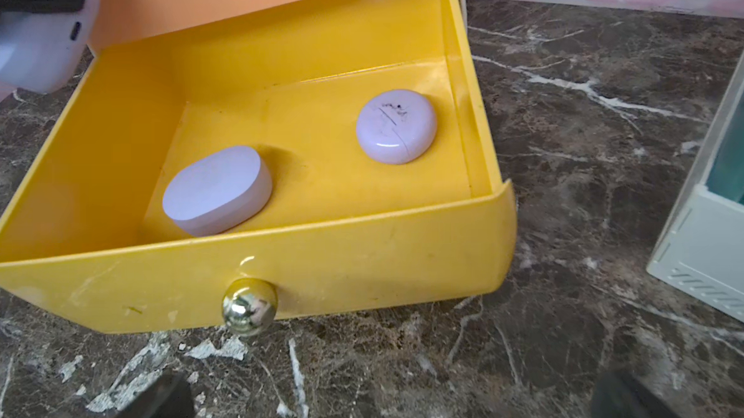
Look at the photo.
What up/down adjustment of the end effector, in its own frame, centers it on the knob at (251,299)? Down 0.037 m.
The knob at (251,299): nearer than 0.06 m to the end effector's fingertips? No.
